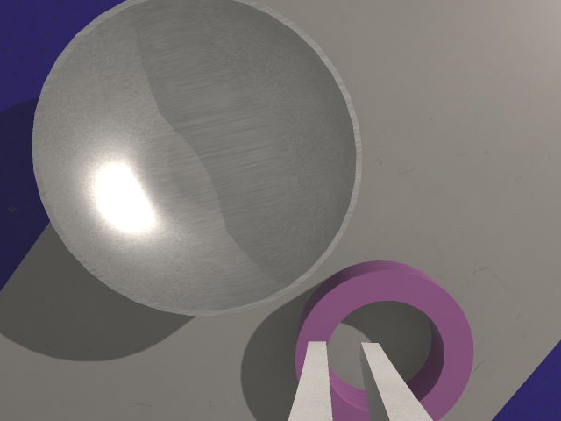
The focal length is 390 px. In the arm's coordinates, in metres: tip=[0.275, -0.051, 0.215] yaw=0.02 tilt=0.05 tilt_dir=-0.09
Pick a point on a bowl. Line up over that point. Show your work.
Bowl: pixel (196, 153)
Where the gripper would land: (320, 252)
Error right in the image: about -0.079 m
Error up in the image: about 0.063 m
Image right, in the arm's axes = (cos(yaw), sin(yaw)) = (cos(0.02), sin(0.02)) = (1.000, 0.020)
Image up, in the arm's axes = (-sin(yaw), cos(yaw)) = (-0.020, 1.000)
Move = error right * image right + error up * image up = -0.079 * (1.000, 0.020) + 0.063 * (-0.020, 1.000) = (-0.080, 0.061) m
Target = tip + move = (0.275, -0.051) + (-0.080, 0.061) = (0.195, 0.010) m
Distance to move = sqrt((-0.080)^2 + 0.061^2) = 0.101 m
Lined up already (within 0.02 m)? 0.101 >= 0.02, so no
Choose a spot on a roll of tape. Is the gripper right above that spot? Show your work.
Roll of tape: pixel (400, 286)
Where the gripper would land: (320, 252)
Error right in the image: about 0.048 m
Error up in the image: about -0.015 m
Image right, in the arm's axes = (cos(yaw), sin(yaw)) = (cos(0.02), sin(0.02)) = (1.000, 0.020)
Image up, in the arm's axes = (-sin(yaw), cos(yaw)) = (-0.020, 1.000)
Move = error right * image right + error up * image up = 0.048 * (1.000, 0.020) + (-0.015) * (-0.020, 1.000) = (0.048, -0.014) m
Target = tip + move = (0.275, -0.051) + (0.048, -0.014) = (0.323, -0.065) m
Distance to move = sqrt(0.048^2 + (-0.014)^2) = 0.050 m
Lined up (within 0.02 m)? 0.050 >= 0.02, so no
